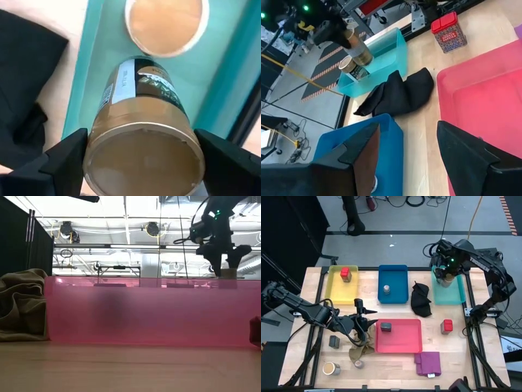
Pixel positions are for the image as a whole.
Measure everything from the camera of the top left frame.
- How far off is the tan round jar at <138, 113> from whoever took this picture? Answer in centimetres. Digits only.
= 8.5
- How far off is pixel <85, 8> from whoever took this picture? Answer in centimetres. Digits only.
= 23.1
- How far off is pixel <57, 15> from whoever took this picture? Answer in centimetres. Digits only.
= 23.1
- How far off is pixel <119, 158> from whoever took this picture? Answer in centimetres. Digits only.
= 8.7
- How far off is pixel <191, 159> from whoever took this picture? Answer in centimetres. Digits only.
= 8.8
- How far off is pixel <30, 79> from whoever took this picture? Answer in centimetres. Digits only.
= 20.2
